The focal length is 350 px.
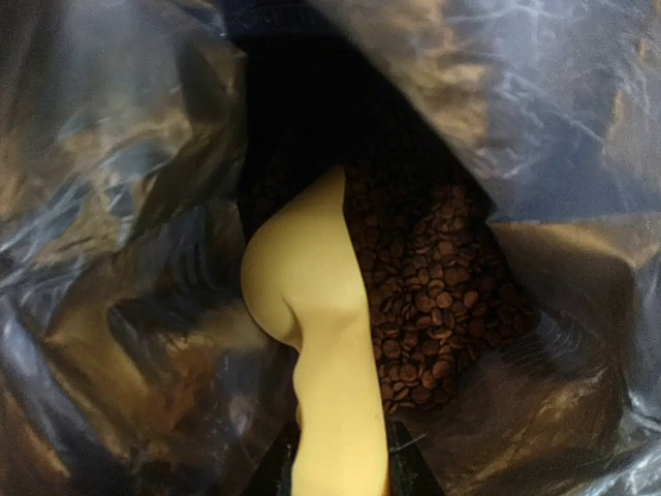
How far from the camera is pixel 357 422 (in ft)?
0.248

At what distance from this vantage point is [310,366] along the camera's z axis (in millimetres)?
89

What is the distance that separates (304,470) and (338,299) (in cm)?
5.2

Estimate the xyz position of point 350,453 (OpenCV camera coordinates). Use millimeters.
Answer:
(2, 43, 69)

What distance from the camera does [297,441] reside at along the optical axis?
0.263 feet

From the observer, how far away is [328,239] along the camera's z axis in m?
0.119

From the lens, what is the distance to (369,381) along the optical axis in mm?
86

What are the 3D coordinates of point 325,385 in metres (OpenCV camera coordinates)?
(-0.003, 0.032, 0.084)

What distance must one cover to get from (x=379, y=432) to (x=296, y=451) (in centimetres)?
2.1

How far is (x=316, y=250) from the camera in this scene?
11.6 cm

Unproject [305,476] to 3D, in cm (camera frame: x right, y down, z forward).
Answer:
(-0.7, 4.7, 6.5)

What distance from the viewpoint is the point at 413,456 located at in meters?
0.071

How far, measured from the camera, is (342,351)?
9.2cm

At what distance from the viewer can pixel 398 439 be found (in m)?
0.079
